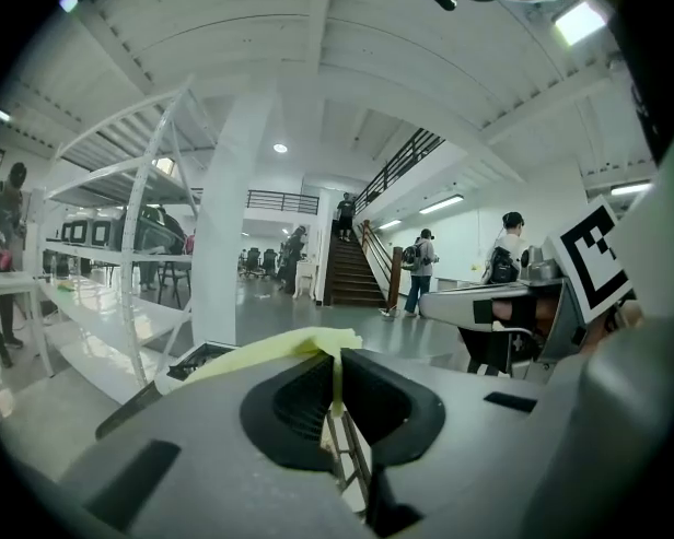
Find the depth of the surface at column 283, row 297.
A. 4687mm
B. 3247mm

B

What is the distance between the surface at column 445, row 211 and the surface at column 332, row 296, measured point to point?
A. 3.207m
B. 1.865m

A

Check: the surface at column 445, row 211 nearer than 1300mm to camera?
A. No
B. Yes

A

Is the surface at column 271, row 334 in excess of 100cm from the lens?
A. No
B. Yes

B

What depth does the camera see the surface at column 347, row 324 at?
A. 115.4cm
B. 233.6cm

B

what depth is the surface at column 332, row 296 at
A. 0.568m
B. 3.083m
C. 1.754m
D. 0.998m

B

